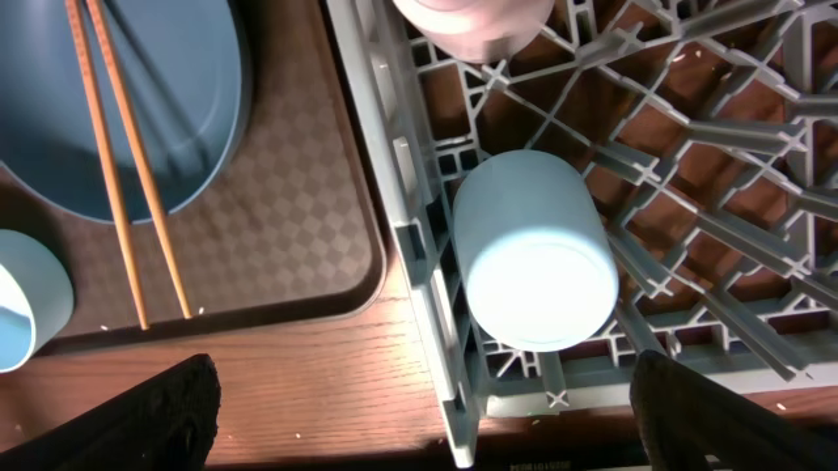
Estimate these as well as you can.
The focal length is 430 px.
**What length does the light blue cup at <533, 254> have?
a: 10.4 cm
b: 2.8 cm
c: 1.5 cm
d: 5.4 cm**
a: 10.4 cm

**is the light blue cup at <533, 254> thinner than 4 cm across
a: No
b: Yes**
a: No

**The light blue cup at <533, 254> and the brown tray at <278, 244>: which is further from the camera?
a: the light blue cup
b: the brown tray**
b: the brown tray

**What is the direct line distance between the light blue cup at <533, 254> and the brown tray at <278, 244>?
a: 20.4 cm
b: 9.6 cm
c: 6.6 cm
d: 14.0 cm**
a: 20.4 cm

